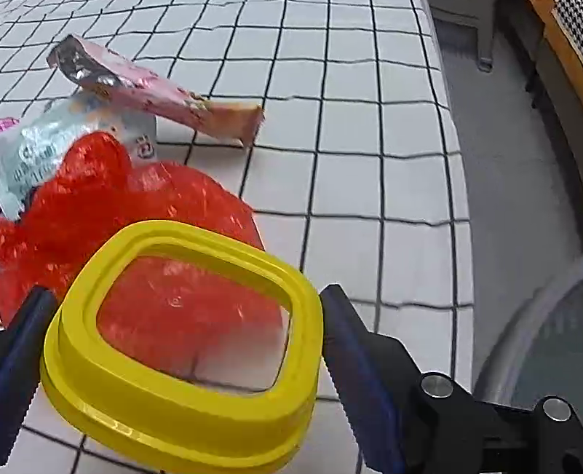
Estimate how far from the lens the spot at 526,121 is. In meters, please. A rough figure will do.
About 1.31 m.
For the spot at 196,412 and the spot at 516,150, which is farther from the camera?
The spot at 516,150.
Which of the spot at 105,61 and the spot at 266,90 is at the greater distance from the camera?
The spot at 266,90.
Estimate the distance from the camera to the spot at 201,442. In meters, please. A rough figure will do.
About 0.08 m.
